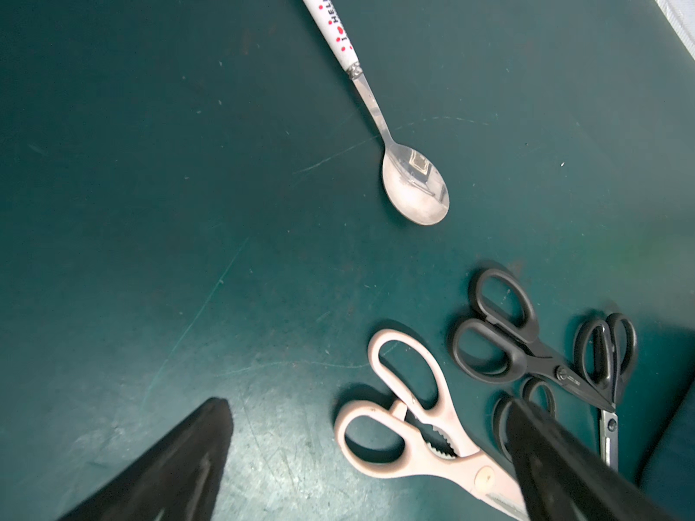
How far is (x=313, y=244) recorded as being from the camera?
165 millimetres

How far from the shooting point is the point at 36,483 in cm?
13.6

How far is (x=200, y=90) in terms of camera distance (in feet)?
0.483

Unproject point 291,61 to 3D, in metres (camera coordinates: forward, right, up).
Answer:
(0.159, -0.030, 0.102)

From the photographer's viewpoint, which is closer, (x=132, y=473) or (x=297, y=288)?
(x=132, y=473)

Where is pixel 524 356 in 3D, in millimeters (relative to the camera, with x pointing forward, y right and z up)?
(199, 126, -64)

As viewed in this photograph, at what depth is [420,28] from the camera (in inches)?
7.11

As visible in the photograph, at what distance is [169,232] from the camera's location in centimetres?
14.6

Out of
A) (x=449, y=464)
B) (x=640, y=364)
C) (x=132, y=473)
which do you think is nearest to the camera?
(x=132, y=473)

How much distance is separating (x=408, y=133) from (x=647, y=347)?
0.301 meters

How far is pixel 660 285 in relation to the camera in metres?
0.262

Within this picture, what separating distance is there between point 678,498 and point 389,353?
0.933 ft

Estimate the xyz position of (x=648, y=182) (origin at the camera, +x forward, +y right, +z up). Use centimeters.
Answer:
(25.4, 28.8, 7.0)

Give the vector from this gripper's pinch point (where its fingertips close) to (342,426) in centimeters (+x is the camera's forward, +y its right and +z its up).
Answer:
(6.8, -1.0, -3.8)

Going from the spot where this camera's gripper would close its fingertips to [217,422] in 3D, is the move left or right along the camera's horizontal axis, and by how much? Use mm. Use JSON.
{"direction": "left", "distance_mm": 47}

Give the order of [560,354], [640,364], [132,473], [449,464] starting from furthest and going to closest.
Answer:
1. [640,364]
2. [560,354]
3. [449,464]
4. [132,473]

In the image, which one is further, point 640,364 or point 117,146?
point 640,364

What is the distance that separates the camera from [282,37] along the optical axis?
0.516 ft

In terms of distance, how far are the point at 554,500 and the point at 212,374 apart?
0.145m

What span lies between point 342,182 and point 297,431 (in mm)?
133

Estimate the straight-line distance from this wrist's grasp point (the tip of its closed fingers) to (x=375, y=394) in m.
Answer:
0.088

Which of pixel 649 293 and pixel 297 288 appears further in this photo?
pixel 649 293

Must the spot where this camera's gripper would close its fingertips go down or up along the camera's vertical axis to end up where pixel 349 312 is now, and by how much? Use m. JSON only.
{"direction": "up", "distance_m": 0.020}

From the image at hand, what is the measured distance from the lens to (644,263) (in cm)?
25.4

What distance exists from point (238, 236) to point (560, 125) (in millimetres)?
251

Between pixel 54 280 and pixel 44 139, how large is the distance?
0.183 feet

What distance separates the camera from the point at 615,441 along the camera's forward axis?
23.8 cm
